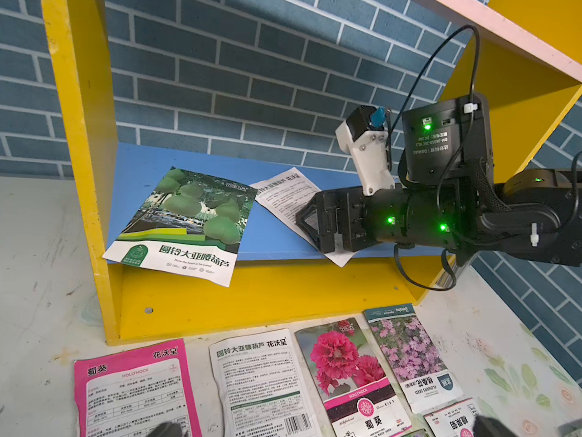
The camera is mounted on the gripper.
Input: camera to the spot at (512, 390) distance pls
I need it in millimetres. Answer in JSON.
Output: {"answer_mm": 469}
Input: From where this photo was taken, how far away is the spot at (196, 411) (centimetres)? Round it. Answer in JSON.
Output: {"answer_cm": 35}
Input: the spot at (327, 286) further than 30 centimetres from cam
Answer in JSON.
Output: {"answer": true}
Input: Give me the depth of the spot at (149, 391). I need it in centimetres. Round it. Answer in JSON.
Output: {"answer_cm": 35}
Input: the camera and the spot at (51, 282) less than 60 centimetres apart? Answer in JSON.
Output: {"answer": true}
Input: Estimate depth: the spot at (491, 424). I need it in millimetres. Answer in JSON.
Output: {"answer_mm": 75}
